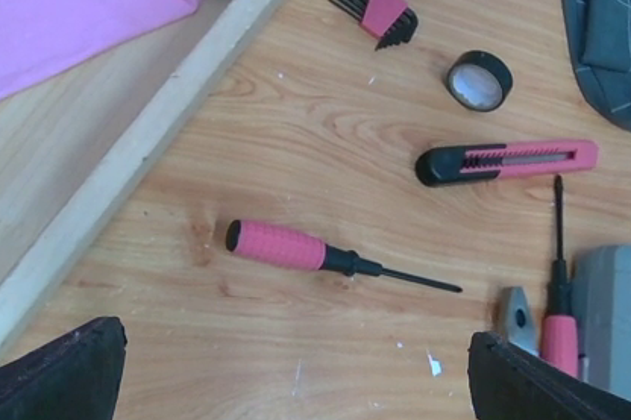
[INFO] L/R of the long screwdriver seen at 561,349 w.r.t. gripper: right
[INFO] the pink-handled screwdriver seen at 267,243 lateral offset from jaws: left: 2 centimeters
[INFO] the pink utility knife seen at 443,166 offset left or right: right: 9 centimeters
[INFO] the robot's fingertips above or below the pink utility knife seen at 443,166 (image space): below
